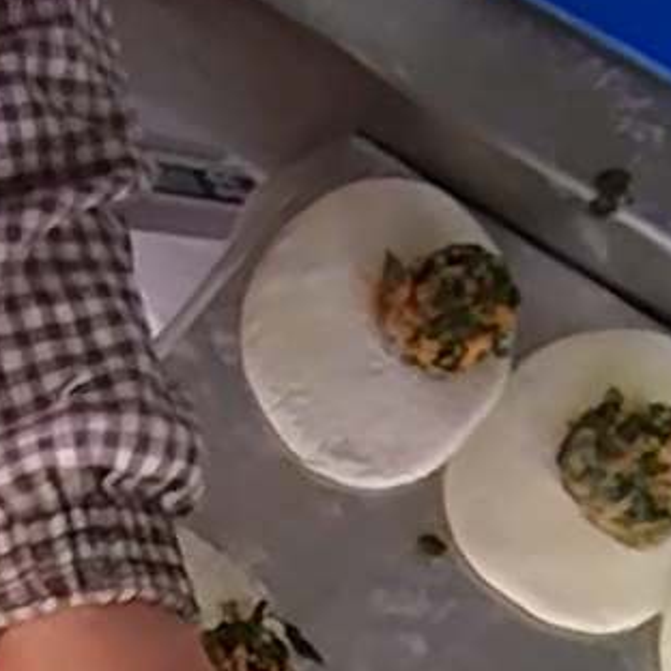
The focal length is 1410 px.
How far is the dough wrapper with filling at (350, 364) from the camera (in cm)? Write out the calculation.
Opposite edges: (373, 178), (373, 490)
Real span ≈ 10.1 cm
Span in pixels = 490 - 178 = 312 px
Depth = focal length × real span / span in pixels = 1410 × 10.1 / 312 = 45.6 cm
